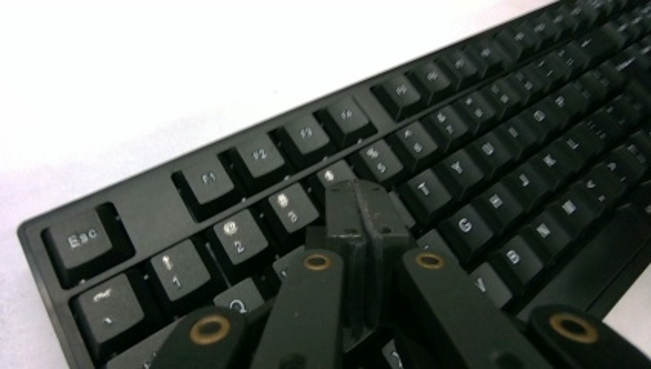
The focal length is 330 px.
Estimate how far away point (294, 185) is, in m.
0.11
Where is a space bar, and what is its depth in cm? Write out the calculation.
Pixel: (587, 275)
Edge pixels: (573, 259), (604, 289)
Apparent size = √((604 - 573)² + (289 - 259)²) = 43 px
Actual size ≈ 1.6 cm
Depth = focal length × actual size / apparent size = 330 × 1.6 / 43 = 12.3 cm
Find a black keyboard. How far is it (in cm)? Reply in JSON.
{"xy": [496, 131], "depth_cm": 14.0}
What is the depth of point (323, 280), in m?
0.06
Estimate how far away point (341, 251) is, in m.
0.08
